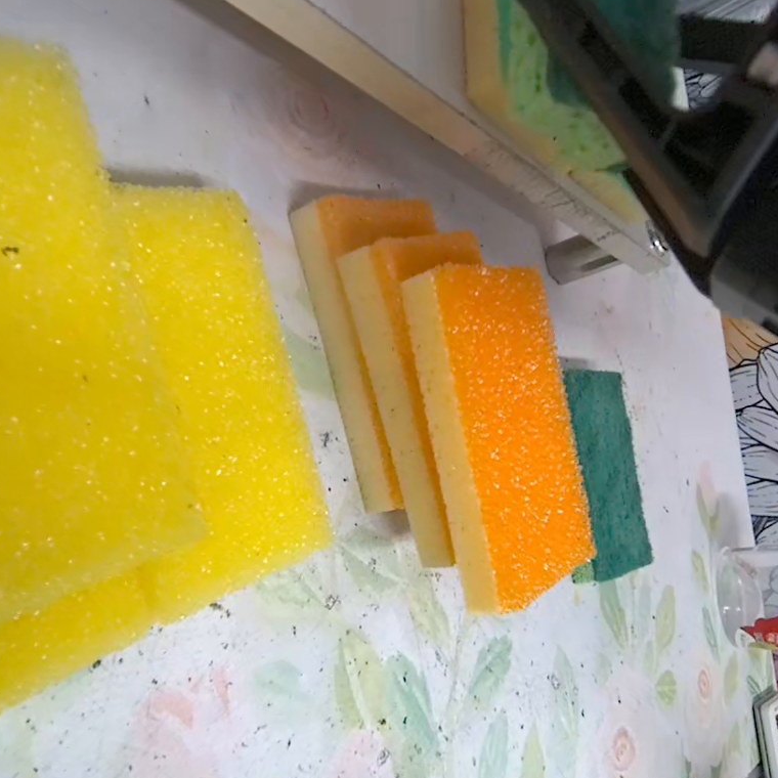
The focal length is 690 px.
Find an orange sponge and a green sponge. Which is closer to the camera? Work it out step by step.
Orange sponge: pixel (483, 335), depth ~ 24.8 cm
Green sponge: pixel (599, 416), depth ~ 40.6 cm
Compare the depths: 24.8 < 40.6
Answer: orange sponge
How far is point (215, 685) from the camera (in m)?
0.218
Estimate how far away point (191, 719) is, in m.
0.210
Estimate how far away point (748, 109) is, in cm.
11.0
